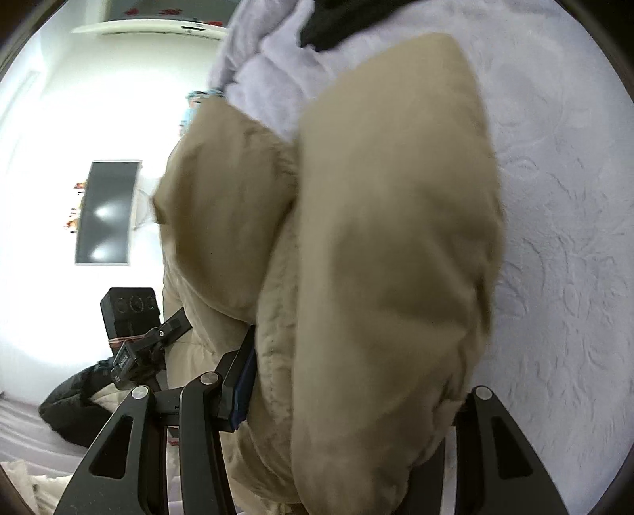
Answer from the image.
Give me the direct distance from the spot at pixel (216, 382) to the spot at pixel (188, 116). (Unit: inches)
Answer: 28.4 inches
Is the separation between the spot at pixel (212, 86) and the camera under 13 inches? (yes/no)
Answer: no
Estimate the distance from the camera to the spot at pixel (144, 256). (Unit: inches)
Answer: 48.0 inches
